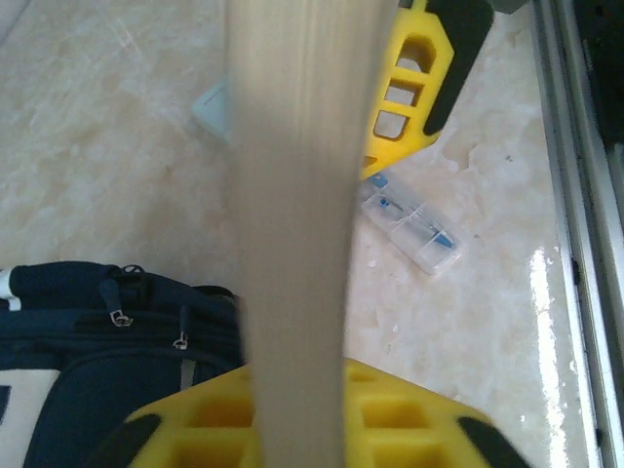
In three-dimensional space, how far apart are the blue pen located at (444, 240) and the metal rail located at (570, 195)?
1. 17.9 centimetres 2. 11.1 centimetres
2
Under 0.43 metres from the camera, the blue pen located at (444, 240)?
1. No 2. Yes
2
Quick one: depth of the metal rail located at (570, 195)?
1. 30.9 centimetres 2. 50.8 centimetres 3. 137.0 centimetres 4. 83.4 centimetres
1
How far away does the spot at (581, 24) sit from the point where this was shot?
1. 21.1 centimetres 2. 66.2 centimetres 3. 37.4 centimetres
3
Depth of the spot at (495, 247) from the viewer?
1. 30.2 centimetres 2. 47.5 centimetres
1
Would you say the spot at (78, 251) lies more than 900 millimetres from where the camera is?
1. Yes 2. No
2
